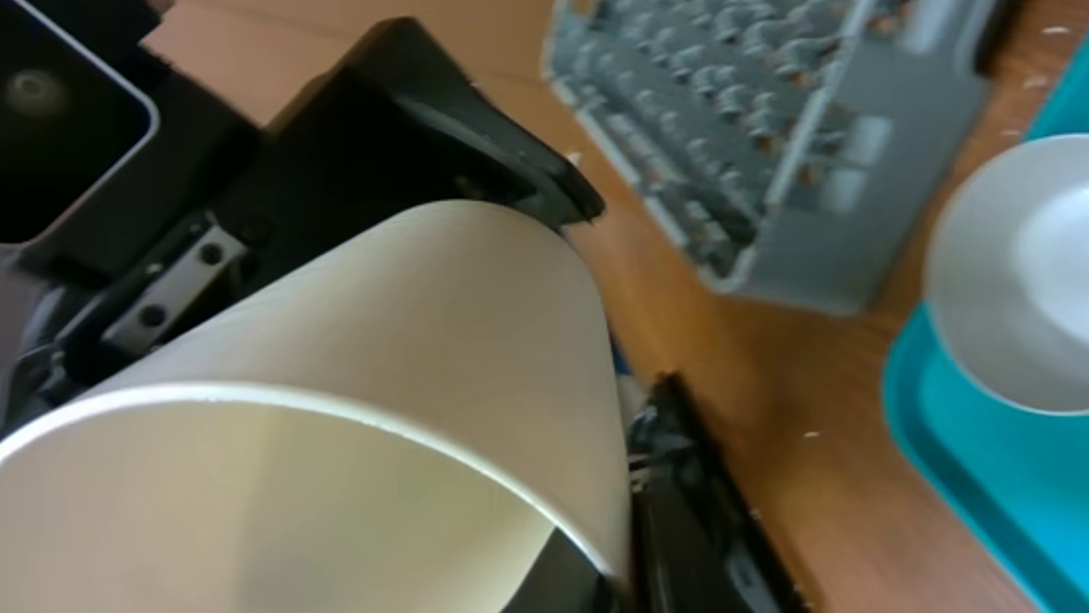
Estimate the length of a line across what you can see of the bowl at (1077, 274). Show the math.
True span ~ 12.1 cm
Opposite edges: (1076, 135), (1076, 413)
Span in the image = 413 - 135 = 278 px
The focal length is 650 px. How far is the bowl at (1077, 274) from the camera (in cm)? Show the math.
Depth = focal length * true span / span in the image = 650 * 12.1 / 278 = 28.3 cm
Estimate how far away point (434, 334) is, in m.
0.076
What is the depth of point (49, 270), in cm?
15.1
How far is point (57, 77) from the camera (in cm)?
13.2
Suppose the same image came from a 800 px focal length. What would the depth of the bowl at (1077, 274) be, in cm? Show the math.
Depth = focal length * true span / span in the image = 800 * 12.1 / 278 = 34.8 cm
